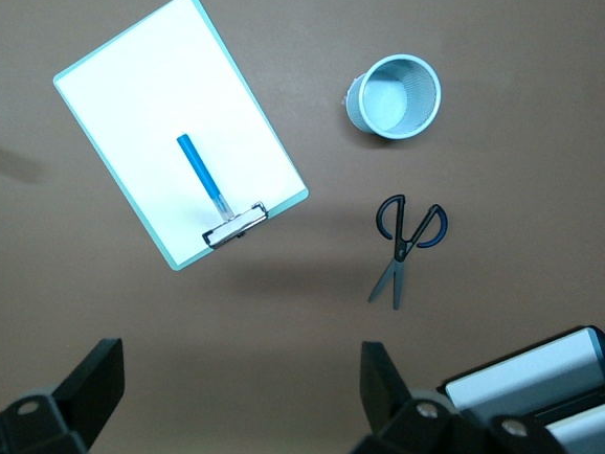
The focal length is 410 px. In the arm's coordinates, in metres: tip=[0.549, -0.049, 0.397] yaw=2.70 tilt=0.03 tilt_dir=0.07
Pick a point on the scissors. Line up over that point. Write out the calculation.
Scissors: pixel (397, 266)
Where the gripper would land: (268, 210)
Error right in the image: about 0.178 m
Error up in the image: about -0.079 m
Image right, in the arm's axes = (cos(yaw), sin(yaw)) = (cos(2.70), sin(2.70)) = (-0.904, 0.427)
Image up, in the arm's axes = (-sin(yaw), cos(yaw)) = (-0.427, -0.904)
Move = error right * image right + error up * image up = 0.178 * (-0.904, 0.427) + (-0.079) * (-0.427, -0.904) = (-0.127, 0.147) m
New position = tip + move = (0.549, -0.049) + (-0.127, 0.147) = (0.422, 0.098) m
Distance to move = sqrt((-0.127)^2 + 0.147^2) = 0.194 m
Lined up to begin with (within 0.02 m)? 0.194 >= 0.02, so no
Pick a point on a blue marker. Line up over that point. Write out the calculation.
Blue marker: pixel (187, 145)
Where the gripper would land: (268, 210)
Error right in the image: about -0.105 m
Error up in the image: about 0.090 m
Image right, in the arm's axes = (cos(yaw), sin(yaw)) = (cos(2.70), sin(2.70)) = (-0.904, 0.427)
Image up, in the arm's axes = (-sin(yaw), cos(yaw)) = (-0.427, -0.904)
Move = error right * image right + error up * image up = -0.105 * (-0.904, 0.427) + 0.090 * (-0.427, -0.904) = (0.056, -0.126) m
New position = tip + move = (0.549, -0.049) + (0.056, -0.126) = (0.605, -0.175) m
Distance to move = sqrt(0.056^2 + (-0.126)^2) = 0.138 m
Lined up to begin with (within 0.02 m)? 0.138 >= 0.02, so no
